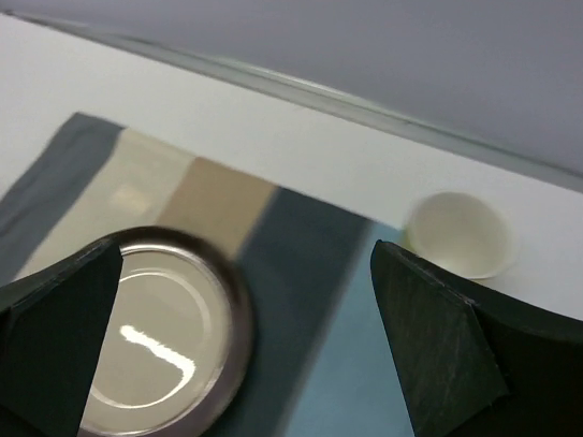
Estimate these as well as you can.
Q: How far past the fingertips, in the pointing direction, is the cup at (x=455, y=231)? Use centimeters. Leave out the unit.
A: 13.1
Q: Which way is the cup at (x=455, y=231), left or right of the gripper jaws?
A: right
